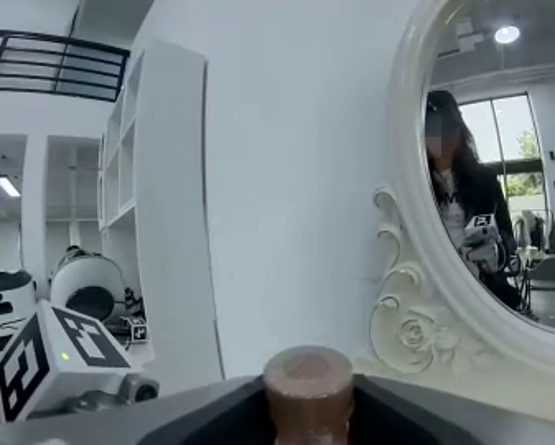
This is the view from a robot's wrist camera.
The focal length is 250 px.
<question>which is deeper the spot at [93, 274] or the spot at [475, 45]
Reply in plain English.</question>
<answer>It's the spot at [93, 274].</answer>
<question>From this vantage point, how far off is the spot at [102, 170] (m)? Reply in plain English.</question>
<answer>The spot at [102, 170] sits about 1.28 m away.</answer>
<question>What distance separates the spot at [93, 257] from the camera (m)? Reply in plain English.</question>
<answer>I'd estimate 0.78 m.</answer>
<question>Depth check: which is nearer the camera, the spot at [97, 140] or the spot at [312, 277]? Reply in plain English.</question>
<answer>The closer one is the spot at [312, 277].</answer>
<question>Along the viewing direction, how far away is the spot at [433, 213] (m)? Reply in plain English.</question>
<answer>0.31 m or so.</answer>
